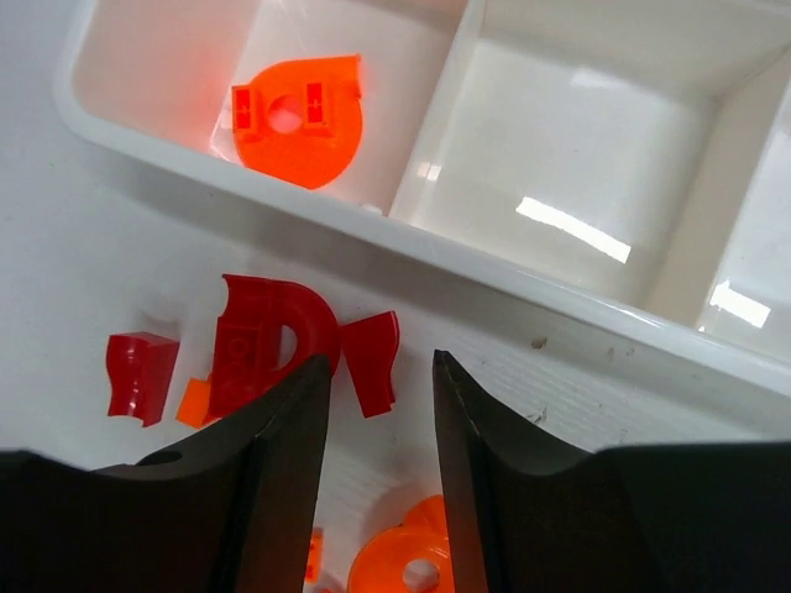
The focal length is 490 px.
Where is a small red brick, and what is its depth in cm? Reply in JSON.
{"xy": [139, 374], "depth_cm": 17.2}
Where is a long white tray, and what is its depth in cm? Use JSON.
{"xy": [556, 303], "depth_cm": 10.9}
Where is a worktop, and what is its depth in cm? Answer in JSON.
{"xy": [74, 247], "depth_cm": 18.7}
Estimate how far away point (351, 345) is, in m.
0.169
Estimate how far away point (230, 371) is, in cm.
16.4
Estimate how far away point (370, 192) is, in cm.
17.2
